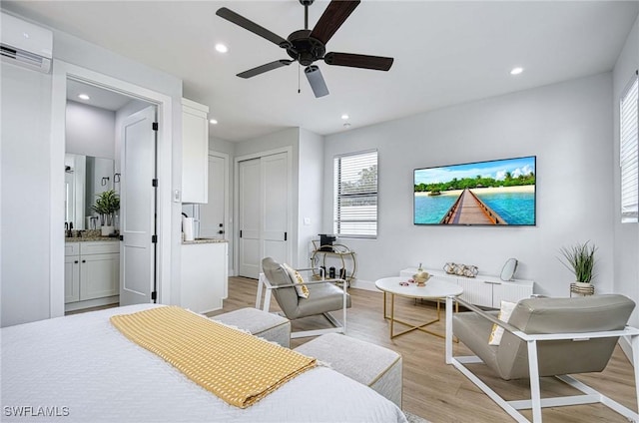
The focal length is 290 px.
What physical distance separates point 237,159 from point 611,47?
5690mm

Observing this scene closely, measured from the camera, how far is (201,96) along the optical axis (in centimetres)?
391

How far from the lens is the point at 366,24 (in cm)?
242

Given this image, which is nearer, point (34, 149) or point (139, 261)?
point (34, 149)

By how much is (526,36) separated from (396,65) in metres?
1.12

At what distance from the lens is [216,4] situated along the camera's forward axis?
7.24ft

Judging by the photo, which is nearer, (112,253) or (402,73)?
(402,73)

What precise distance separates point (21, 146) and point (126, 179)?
142 centimetres

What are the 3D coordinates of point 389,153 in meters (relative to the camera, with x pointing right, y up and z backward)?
(1.17, 0.97, -4.87)

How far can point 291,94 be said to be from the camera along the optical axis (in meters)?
3.77

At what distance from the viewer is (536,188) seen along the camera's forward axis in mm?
3547

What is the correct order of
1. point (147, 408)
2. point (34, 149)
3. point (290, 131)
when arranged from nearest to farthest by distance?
point (147, 408), point (34, 149), point (290, 131)

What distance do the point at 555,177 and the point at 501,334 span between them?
2453 millimetres

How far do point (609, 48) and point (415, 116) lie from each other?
86.7 inches

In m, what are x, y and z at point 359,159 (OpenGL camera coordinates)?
(0.73, 0.94, -5.27)

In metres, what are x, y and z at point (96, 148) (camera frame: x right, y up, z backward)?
(-3.27, 0.93, -4.30)

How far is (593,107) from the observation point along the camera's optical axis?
326 centimetres

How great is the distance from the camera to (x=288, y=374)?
3.45ft

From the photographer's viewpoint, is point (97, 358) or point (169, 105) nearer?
point (97, 358)

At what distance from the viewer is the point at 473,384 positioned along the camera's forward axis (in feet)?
6.93

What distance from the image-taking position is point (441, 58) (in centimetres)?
292

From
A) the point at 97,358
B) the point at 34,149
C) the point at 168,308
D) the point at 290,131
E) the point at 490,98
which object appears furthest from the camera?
the point at 290,131

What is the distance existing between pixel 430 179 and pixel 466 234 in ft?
3.10
